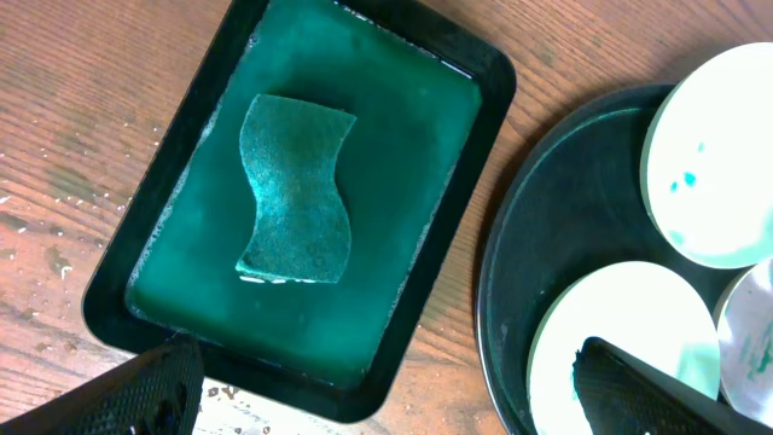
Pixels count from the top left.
**Aligning with the rectangular tray at x=344, y=405. Lateral correction? Vertical correction?
[A] right: 3.1 cm; down: 16.8 cm
[B] left: 3.1 cm; up: 16.8 cm
[C] right: 3.1 cm; up: 16.8 cm
[D] left: 3.1 cm; down: 16.8 cm**
D

**How far is the dark green sponge at x=294, y=131 displaced sideways from the gripper fingers?
[A] left: 6.2 cm
[B] right: 6.2 cm**
A

**vertical distance from gripper axis to the dark green sponge at x=294, y=131 (gripper frame)? (Unit: centimeters)**
Up: 1.0 cm

**Determine if the end effector, advanced 30 cm along its pointing direction, would still be short of the dark green sponge at x=294, y=131.
[A] No
[B] Yes**
A

